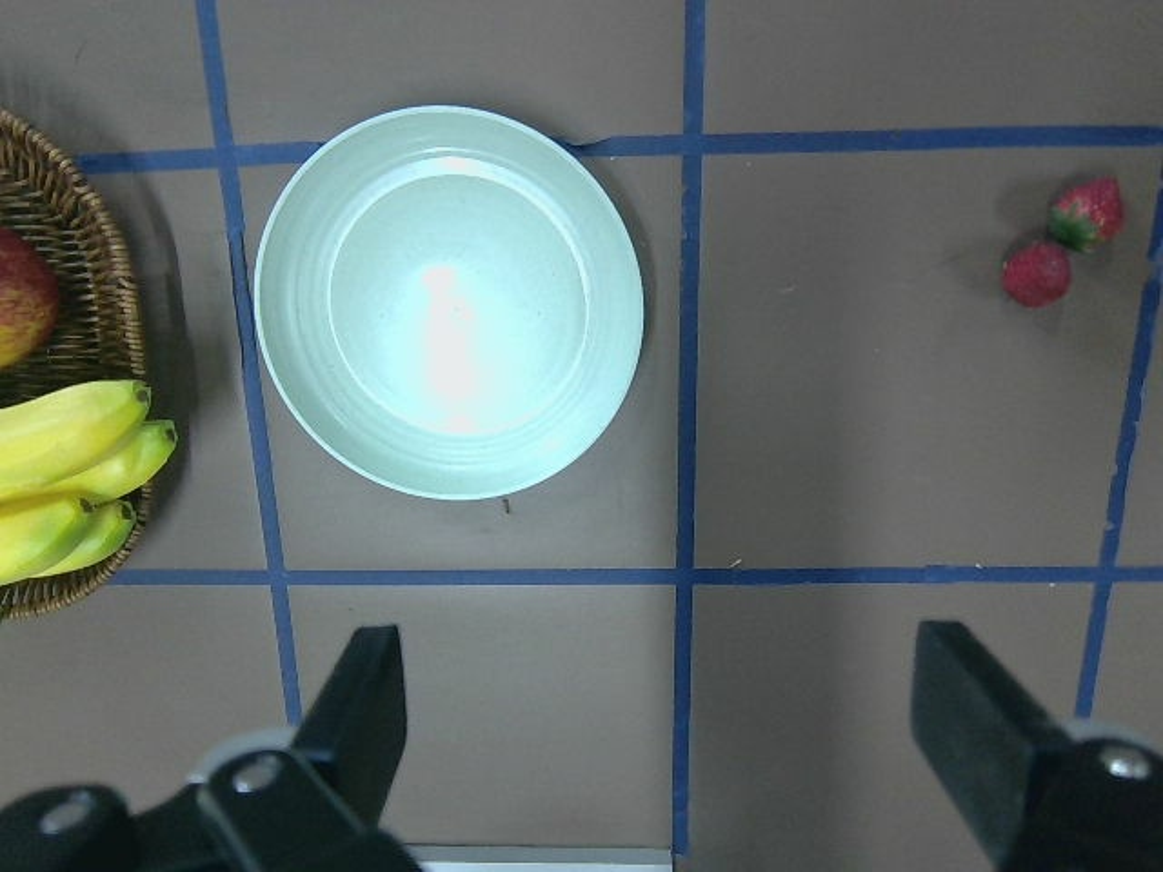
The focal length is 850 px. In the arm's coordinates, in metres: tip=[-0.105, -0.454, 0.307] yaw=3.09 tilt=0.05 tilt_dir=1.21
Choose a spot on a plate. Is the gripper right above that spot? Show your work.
Plate: pixel (449, 280)
Spot straight below the gripper: (639, 367)
Error right in the image ≈ -0.097 m
Error up in the image ≈ 0.045 m
Image right, in the arm's axes = (cos(yaw), sin(yaw)) = (cos(3.09), sin(3.09)) = (-0.999, 0.052)
Image up, in the arm's axes = (-sin(yaw), cos(yaw)) = (-0.052, -0.999)
Move = error right × image right + error up × image up = -0.097 × (-0.999, 0.052) + 0.045 × (-0.052, -0.999) = (0.095, -0.050) m
Goal = tip + move = (-0.105, -0.454) + (0.095, -0.050) = (-0.010, -0.504) m
Distance to move = √(0.095² + (-0.050)²) = 0.107 m
Lined up (within 0.02 m)? 0.107 ≥ 0.02, so no
